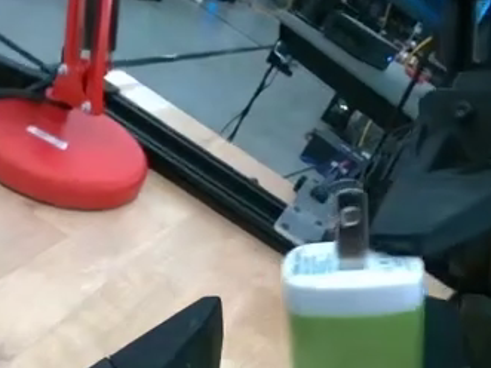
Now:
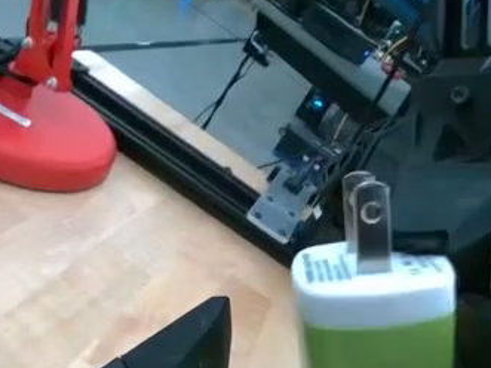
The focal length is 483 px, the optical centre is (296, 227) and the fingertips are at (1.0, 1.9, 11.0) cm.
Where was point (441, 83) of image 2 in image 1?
[445, 98]
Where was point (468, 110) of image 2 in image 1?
[470, 123]
